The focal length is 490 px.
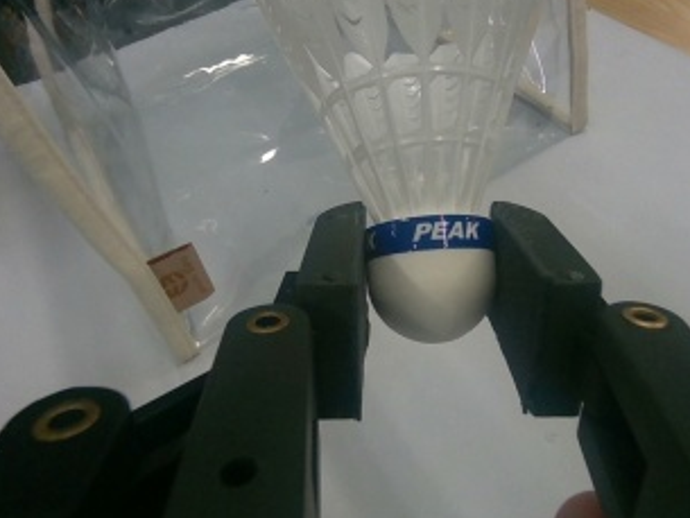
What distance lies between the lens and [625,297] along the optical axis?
20.8cm

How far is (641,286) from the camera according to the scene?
0.21m

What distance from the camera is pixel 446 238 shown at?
0.307ft

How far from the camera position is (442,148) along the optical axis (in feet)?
0.31

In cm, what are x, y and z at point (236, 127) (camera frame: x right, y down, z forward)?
(-6.9, -8.4, 32.3)

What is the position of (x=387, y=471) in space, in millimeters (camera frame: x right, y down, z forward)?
(17, 81, 186)

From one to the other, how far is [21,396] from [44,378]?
0.01 meters

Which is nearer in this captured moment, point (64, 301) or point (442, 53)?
point (442, 53)

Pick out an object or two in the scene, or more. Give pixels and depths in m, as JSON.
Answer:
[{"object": "white shuttlecock", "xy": [428, 154], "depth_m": 0.096}]

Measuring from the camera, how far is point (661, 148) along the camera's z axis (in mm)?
253

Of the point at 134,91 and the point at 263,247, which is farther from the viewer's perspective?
the point at 134,91

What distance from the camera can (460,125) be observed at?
0.309ft

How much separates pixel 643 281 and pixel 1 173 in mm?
373

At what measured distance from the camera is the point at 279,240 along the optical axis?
0.849 ft

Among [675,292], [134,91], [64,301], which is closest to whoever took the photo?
[675,292]

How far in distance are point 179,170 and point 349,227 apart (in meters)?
0.24

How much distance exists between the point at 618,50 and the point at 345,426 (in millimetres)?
294

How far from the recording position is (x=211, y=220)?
10.89 inches
